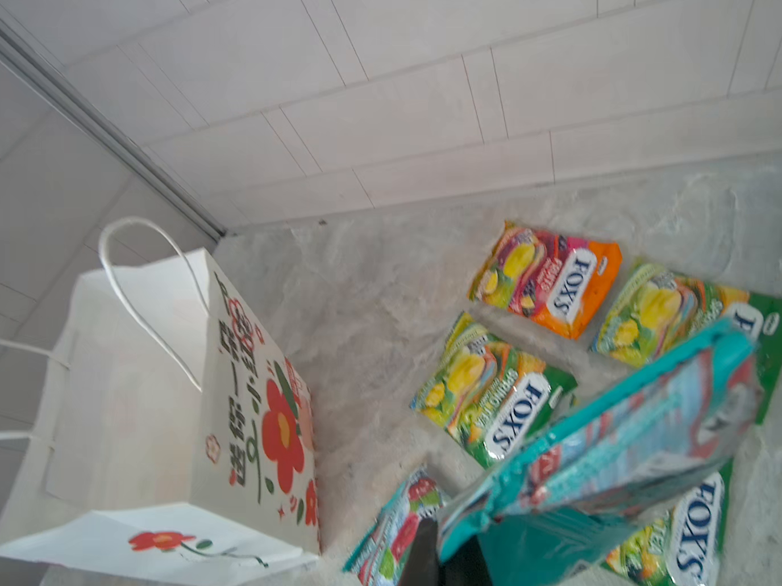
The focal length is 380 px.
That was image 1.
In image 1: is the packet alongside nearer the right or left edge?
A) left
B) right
B
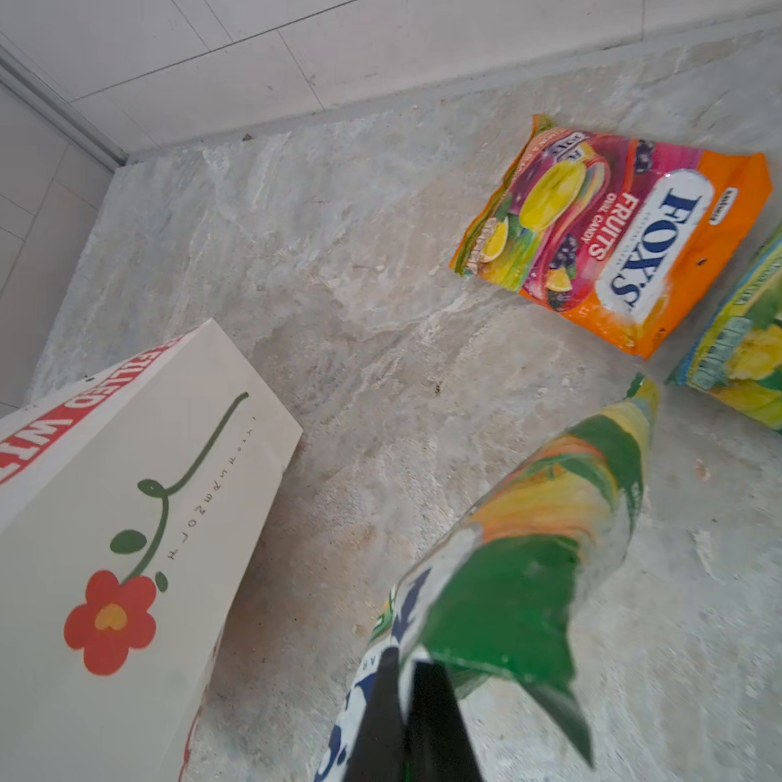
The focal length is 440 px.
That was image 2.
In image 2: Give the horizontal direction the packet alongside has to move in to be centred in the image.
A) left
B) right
A
